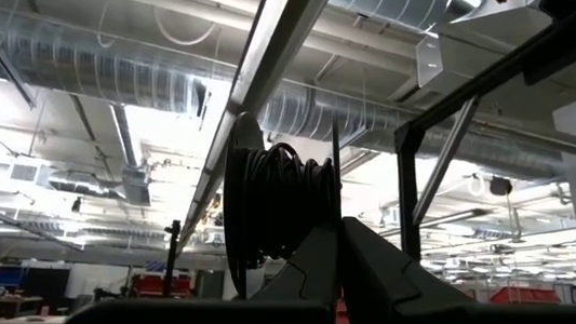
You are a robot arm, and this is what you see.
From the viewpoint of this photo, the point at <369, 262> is 7 centimeters away.
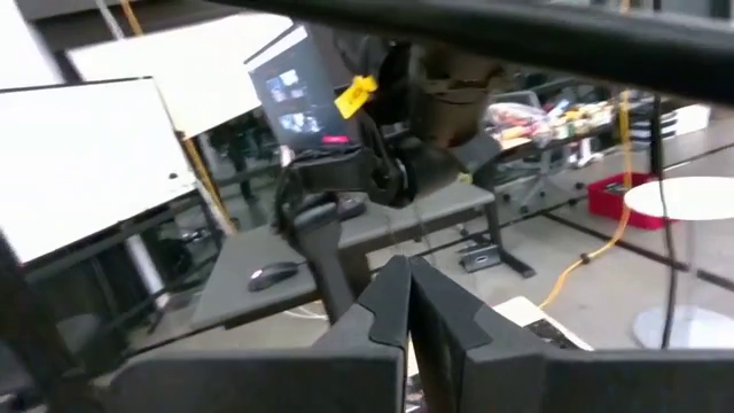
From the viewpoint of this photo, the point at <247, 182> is 333 centimeters away.
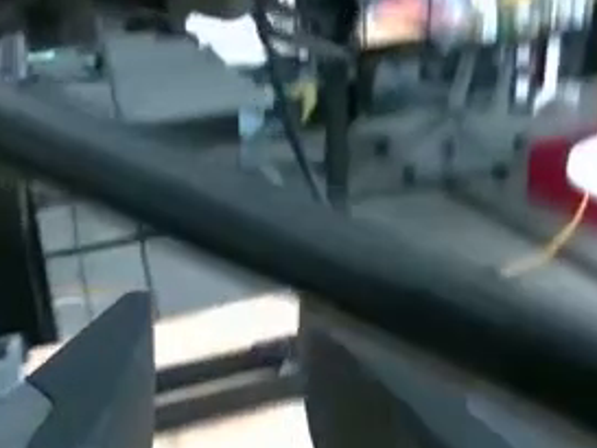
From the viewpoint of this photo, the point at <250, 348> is 74 centimeters away.
